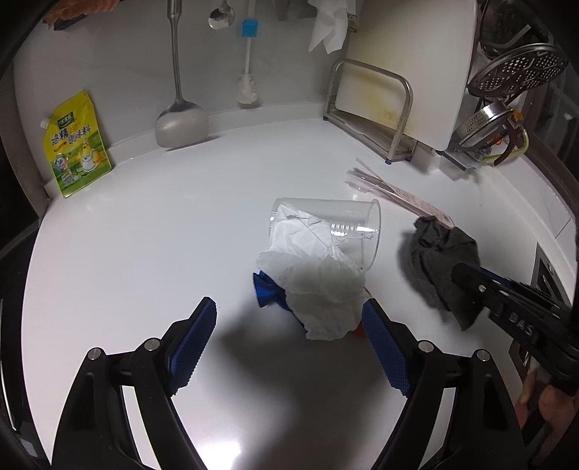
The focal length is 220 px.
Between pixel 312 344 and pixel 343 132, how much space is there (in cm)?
43.4

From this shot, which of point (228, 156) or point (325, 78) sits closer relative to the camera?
point (228, 156)

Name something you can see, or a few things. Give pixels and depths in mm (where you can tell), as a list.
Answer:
- clear cup (347,224)
- white counter (127,253): 202 mm

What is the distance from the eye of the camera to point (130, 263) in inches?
7.67

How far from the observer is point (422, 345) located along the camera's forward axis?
0.07 m

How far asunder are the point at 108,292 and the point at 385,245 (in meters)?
0.31

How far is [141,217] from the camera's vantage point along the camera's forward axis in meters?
0.24

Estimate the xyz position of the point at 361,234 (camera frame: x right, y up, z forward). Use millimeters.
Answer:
(59, 6, 175)

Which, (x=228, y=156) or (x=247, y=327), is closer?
(x=247, y=327)

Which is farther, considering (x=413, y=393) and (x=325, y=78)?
(x=325, y=78)

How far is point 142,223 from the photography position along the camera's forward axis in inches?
9.08

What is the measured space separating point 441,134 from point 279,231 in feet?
1.00

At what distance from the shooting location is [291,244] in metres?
0.18

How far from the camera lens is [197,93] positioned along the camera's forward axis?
1.027 feet

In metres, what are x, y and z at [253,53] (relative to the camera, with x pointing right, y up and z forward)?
(-0.067, 0.350, 0.298)

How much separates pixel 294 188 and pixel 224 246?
126 mm

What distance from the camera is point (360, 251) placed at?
0.17 meters

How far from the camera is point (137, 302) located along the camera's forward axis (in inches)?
6.69
